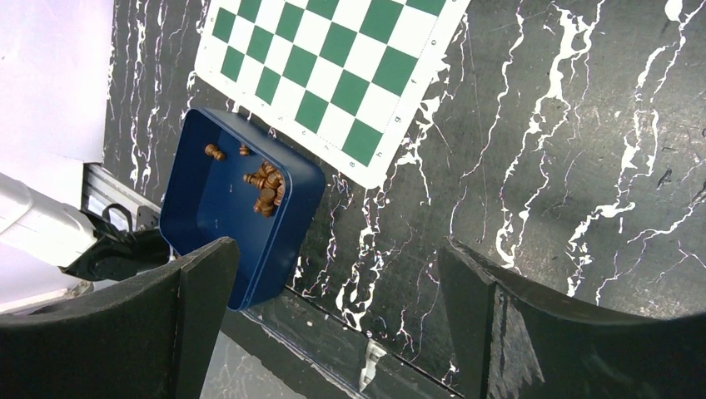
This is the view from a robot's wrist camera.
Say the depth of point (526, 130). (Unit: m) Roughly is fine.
around 0.28 m

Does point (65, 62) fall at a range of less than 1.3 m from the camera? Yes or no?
yes

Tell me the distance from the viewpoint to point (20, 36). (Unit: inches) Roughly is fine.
around 22 in

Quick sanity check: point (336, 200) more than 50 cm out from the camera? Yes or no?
no

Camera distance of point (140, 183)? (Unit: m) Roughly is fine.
around 0.61 m

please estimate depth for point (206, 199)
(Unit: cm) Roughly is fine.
around 51 cm

